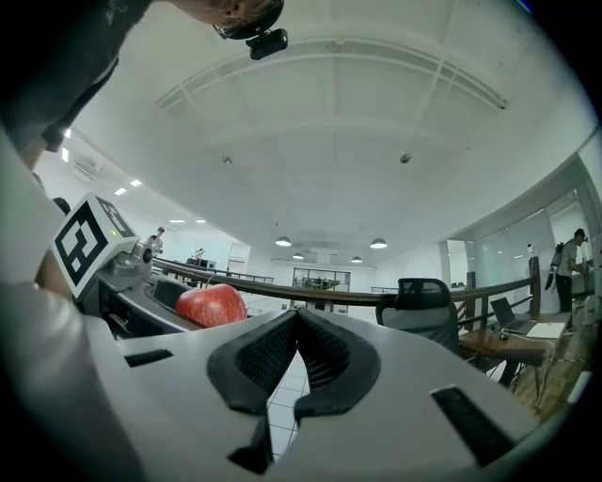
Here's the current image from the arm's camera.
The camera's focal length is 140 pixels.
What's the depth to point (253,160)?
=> 2.89 meters.
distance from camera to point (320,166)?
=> 2.86 meters.
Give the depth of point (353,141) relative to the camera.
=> 2.21 meters.
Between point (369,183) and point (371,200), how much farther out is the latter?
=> 0.49 meters.
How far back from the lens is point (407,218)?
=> 3.66 meters.
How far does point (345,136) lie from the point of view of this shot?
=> 2.13 meters.
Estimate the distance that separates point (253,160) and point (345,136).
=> 2.01 meters.
